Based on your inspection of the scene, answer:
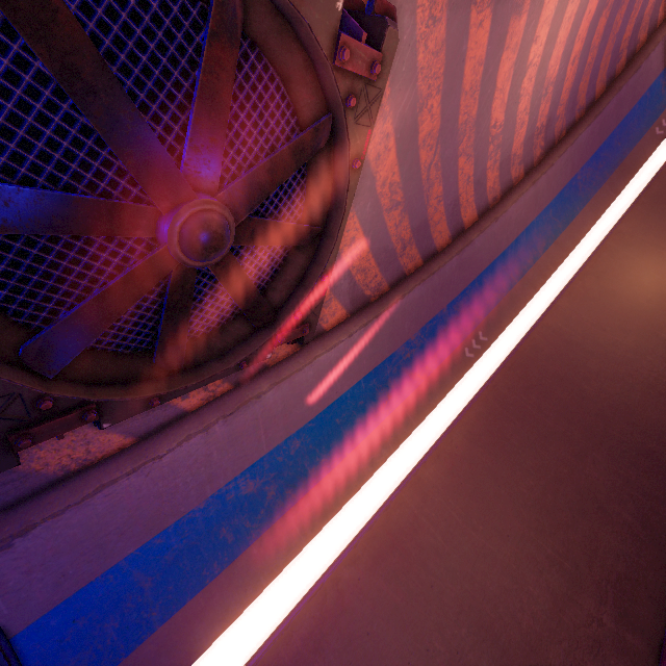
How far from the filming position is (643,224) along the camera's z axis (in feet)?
51.1

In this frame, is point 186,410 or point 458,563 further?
point 458,563

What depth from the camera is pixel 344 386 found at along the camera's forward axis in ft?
31.3

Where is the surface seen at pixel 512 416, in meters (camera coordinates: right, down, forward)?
(6.11, 2.85, 11.34)

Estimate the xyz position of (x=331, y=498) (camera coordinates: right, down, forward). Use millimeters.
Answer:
(-41, 4342, 8711)

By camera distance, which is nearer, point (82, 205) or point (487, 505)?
point (82, 205)

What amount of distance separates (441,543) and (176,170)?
32.7 feet

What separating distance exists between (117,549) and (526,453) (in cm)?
1098

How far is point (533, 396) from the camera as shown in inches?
466

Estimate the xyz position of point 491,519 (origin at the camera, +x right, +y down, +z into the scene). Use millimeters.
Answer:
(4386, 5162, 9203)

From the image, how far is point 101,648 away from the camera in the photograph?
5711 mm

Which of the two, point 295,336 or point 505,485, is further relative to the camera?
point 505,485

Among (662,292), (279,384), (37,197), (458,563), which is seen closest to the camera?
(37,197)

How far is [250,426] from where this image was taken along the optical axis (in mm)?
7504

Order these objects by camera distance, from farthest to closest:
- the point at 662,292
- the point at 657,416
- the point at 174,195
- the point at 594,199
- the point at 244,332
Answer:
the point at 594,199 → the point at 662,292 → the point at 657,416 → the point at 244,332 → the point at 174,195

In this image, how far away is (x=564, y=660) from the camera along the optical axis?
7.34 m

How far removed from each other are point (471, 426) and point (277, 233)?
30.1 ft

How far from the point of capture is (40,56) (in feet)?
8.05

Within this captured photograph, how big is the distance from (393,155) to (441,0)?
2.62 meters

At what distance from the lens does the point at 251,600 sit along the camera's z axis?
7055mm

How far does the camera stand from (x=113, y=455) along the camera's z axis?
19.6ft

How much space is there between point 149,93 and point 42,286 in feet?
7.85

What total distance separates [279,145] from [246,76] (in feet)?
3.12
